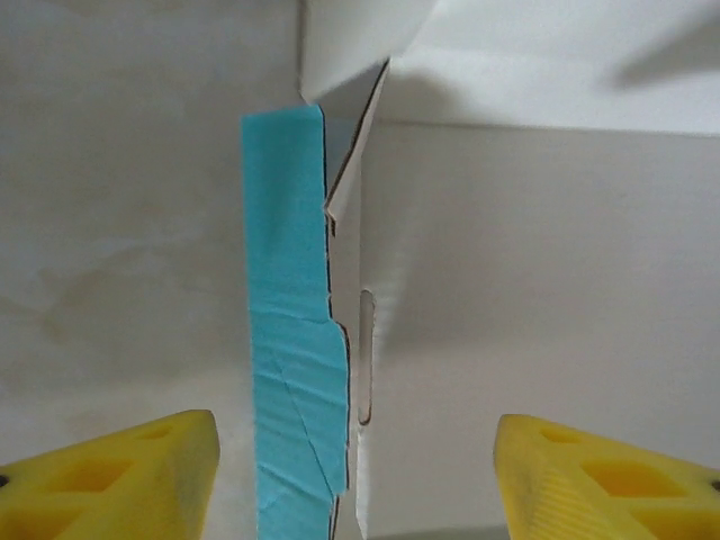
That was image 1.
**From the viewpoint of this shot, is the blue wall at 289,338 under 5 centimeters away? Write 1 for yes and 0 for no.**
0

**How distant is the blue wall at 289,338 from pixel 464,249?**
5.4 centimeters.

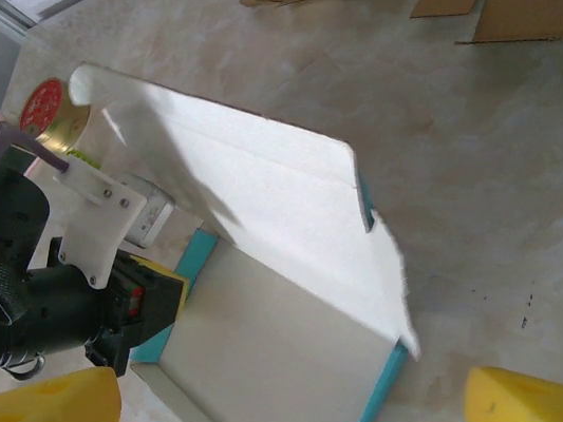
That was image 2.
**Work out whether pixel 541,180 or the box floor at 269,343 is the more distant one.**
The box floor at 269,343.

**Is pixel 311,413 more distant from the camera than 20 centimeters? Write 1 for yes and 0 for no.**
1

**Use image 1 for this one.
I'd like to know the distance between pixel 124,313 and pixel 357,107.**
7.9 centimeters.

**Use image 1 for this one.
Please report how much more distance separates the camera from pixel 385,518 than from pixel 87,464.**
6.3 centimeters.

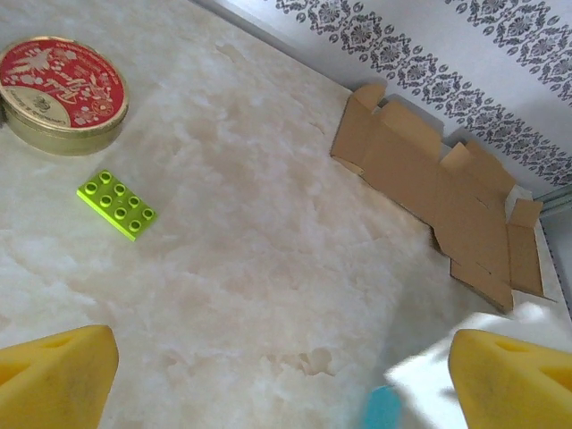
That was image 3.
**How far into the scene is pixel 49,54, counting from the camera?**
29.5 centimeters.

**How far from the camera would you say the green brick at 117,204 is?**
30.4 centimeters.

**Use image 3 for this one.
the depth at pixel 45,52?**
29.4 centimeters.

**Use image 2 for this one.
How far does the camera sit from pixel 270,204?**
22.5 centimeters.

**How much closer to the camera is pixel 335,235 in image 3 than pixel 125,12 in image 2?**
17.9 centimeters.

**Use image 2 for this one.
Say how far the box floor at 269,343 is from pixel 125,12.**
53.6 centimeters.

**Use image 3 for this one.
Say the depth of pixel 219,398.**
29.5 centimeters.

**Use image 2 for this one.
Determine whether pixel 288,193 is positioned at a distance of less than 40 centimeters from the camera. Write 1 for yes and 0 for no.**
1

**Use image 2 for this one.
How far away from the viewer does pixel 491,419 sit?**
8.0 centimeters.

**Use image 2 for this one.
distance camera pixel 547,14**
29.1 centimeters.

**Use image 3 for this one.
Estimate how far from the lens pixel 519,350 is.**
7.6 centimeters.

